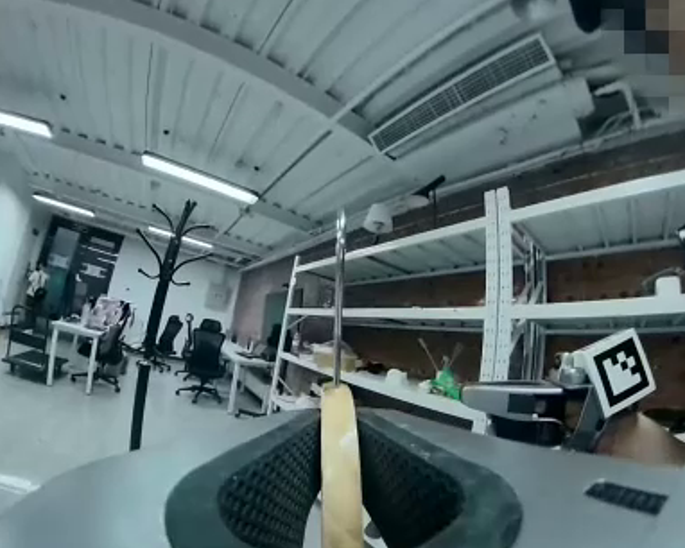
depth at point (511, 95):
1237 mm.
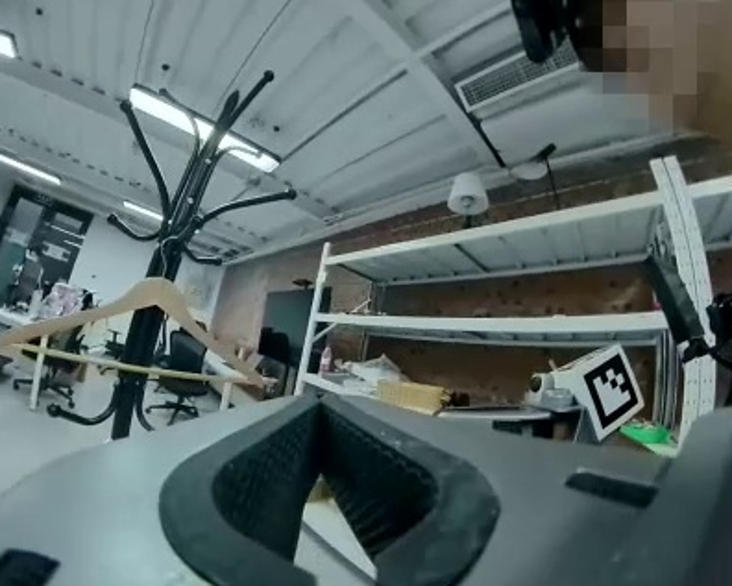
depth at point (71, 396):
1818 mm.
